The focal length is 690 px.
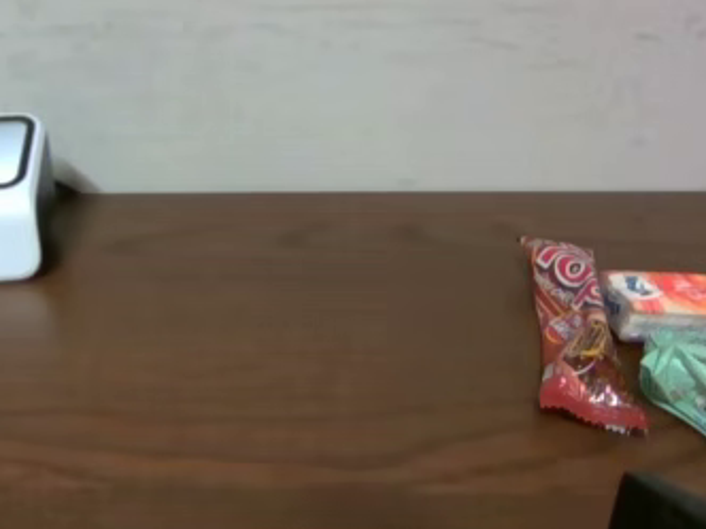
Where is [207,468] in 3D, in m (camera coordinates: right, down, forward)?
(-0.070, 0.098, 0.320)

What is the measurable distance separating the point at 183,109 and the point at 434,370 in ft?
1.041

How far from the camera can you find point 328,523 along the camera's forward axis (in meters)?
0.297

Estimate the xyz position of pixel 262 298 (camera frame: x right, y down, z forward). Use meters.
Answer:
(-0.061, 0.023, 0.457)

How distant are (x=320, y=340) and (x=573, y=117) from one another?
32.0 cm

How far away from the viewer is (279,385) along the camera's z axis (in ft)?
1.242

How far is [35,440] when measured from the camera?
1.069ft

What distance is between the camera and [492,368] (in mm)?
406

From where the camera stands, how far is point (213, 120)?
577 mm

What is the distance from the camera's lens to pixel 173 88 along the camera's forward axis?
0.562 m

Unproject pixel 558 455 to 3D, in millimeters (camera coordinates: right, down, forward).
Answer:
(97, 92, 346)

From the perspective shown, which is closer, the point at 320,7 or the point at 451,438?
the point at 451,438

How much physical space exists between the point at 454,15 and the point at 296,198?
0.623 ft

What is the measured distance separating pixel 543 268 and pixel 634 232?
148mm

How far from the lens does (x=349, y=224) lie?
56.7 cm

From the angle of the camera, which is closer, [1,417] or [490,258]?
[1,417]

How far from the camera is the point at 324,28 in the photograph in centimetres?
55.3

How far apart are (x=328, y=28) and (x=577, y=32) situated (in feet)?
0.631

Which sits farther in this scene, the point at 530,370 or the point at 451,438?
the point at 530,370

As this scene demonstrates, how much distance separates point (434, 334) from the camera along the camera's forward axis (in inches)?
17.05

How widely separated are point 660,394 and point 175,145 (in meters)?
0.410

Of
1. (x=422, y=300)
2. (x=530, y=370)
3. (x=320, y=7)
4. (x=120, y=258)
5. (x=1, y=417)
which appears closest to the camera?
(x=1, y=417)

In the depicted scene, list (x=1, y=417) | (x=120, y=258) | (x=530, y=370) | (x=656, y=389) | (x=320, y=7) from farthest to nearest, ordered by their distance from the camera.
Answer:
(x=320, y=7)
(x=120, y=258)
(x=530, y=370)
(x=656, y=389)
(x=1, y=417)
